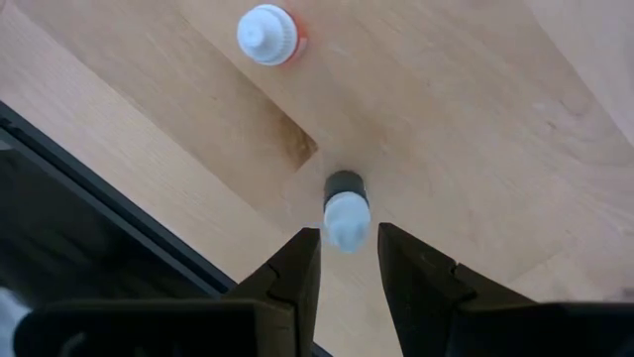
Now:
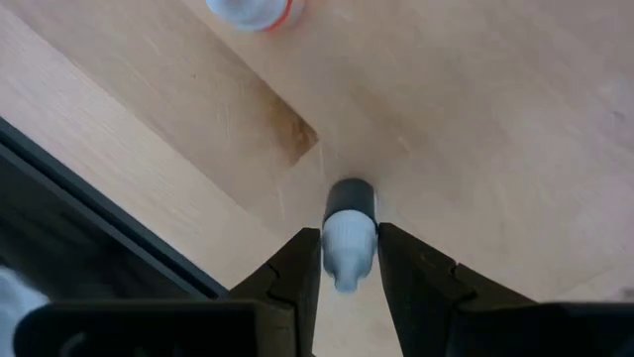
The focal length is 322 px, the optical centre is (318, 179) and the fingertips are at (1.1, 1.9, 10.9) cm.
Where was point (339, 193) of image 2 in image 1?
[333, 182]
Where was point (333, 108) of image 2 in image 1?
[330, 122]
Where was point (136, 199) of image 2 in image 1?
[154, 200]
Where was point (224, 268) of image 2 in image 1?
[233, 263]
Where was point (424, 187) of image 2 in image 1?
[405, 183]
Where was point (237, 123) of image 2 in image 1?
[250, 137]
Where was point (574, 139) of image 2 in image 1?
[520, 145]
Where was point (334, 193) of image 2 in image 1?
[329, 183]
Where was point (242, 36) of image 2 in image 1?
[257, 68]
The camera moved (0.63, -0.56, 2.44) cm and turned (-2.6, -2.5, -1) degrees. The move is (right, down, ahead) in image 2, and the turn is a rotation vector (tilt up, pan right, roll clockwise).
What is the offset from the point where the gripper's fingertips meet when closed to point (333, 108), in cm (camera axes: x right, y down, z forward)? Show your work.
Match in image 1: (330, 122)
Lens distortion: small
With the camera's turn undone = (330, 122) rotated by (2.6, 2.5, 1) degrees = (345, 107)
Disparity in x = 345 - 333 = 12 px
Pixels from centre = 345 - 318 = 27 px
Depth = (focal length · move right - pixels from centre · move ahead) / disparity = (322 · 0.63 - 27 · 2.44) / 12 = (202.86 - 65.88) / 12 = 136.98 / 12 = 11.4 cm
Right of the camera = (x - centre x) · depth / focal length = (333 - 318) · 11.4 / 322 = 0.5 cm
Down from the camera = (y - centre y) · depth / focal length = (108 - 179) · 11.4 / 322 = -2.5 cm
From the fingertips = (right, down, depth) - fingertips = (0.5, -2.5, 11.4) - (1.1, 1.9, 10.9) = (-0.6, -4.4, 0.5) cm
Is that point where the fingertips would close? no
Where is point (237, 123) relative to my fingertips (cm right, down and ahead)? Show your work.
Match in image 1: (250, 137)
Lens distortion: small
With the camera's turn undone = (250, 137) rotated by (2.6, 2.5, 1) degrees = (265, 121)
Disparity in x = 265 - 237 = 28 px
Pixels from centre = 265 - 318 = -53 px
Depth = (focal length · move right - pixels from centre · move ahead) / disparity = (322 · 0.63 - (-53) · 2.44) / 28 = (202.86 - (-129.32)) / 28 = 332.18 / 28 = 11.9 cm
Right of the camera = (x - centre x) · depth / focal length = (237 - 318) · 11.9 / 322 = -3.0 cm
Down from the camera = (y - centre y) · depth / focal length = (123 - 179) · 11.9 / 322 = -2.1 cm
From the fingertips = (right, down, depth) - fingertips = (-3.0, -2.1, 11.9) - (1.1, 1.9, 10.9) = (-4.1, -4.0, 1.0) cm
Is that point where the fingertips would close? no
